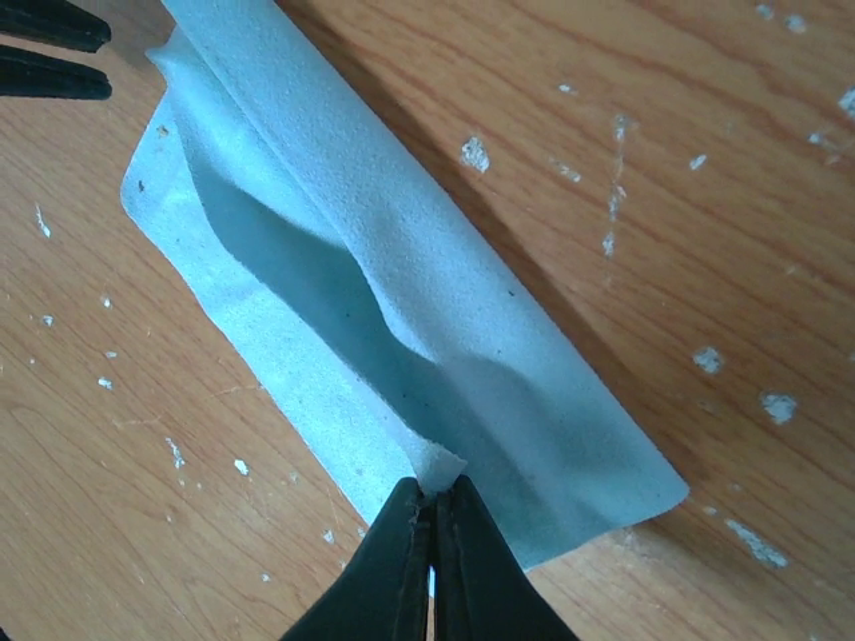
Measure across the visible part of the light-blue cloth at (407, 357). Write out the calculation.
Actual span ≈ 13.2 cm
Edge pixels: (158, 51), (564, 550)
Span in pixels = √((564 − 158)² + (550 − 51)²) = 643 px
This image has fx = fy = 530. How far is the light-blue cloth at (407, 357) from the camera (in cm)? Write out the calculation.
Distance = focal length × actual span ÷ span in pixels = 530 × 13.2 ÷ 643 = 10.9 cm
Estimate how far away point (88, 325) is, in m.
0.157
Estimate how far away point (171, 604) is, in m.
0.171
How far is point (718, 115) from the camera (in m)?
0.076
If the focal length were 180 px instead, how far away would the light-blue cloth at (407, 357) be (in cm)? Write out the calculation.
Distance = focal length × actual span ÷ span in pixels = 180 × 13.2 ÷ 643 = 3.7 cm
